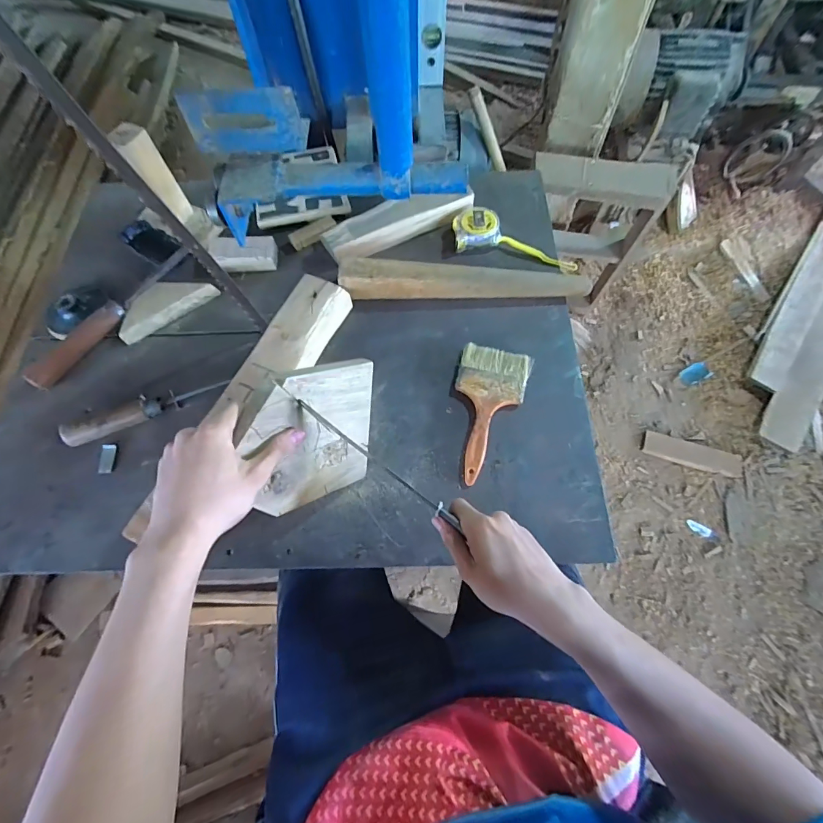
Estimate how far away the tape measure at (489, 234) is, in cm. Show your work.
Edge pixels: (454, 242), (577, 265)
Actual span across the view ≈ 19.6 cm
Apparent span = √((577 - 454)² + (265 - 242)²) = 125 px
Focal length ≈ 400 px
Depth = focal length · actual span / apparent span = 400 · 19.6 / 125 = 62.7 cm
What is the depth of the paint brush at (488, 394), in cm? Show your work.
Edge pixels: (501, 350), (467, 487)
Actual span across the view ≈ 18.3 cm
Apparent span = √((501 - 467)² + (487 - 350)²) = 141 px
Depth = focal length · actual span / apparent span = 400 · 18.3 / 141 = 51.9 cm
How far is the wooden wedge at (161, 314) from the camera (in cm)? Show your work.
Edge pixels: (119, 337), (211, 284)
Actual span across the view ≈ 15.6 cm
Apparent span = √((211 - 119)² + (337 - 284)²) = 106 px
Depth = focal length · actual span / apparent span = 400 · 15.6 / 106 = 58.9 cm
